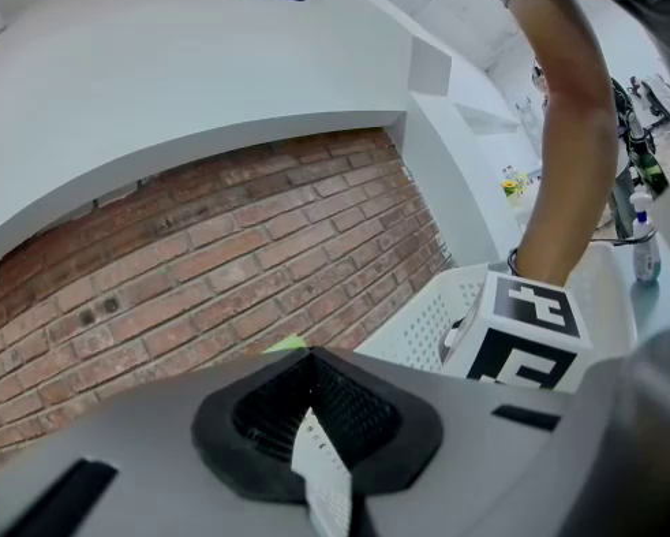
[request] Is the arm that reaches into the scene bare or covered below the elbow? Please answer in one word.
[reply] Bare
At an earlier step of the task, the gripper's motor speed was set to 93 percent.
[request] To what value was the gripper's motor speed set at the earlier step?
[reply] 93 percent
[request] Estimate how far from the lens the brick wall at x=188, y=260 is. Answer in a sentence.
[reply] I'd estimate 15.6 inches.
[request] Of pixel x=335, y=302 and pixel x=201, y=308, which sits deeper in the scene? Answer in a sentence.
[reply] Pixel x=335, y=302 is the more distant one.
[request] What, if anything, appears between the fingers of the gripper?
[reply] A white piece with small holes, resembling the perforated basket, appears between the gripper's fingers.
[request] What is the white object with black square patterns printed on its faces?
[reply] It is a cube bearing fiducial-style markers.
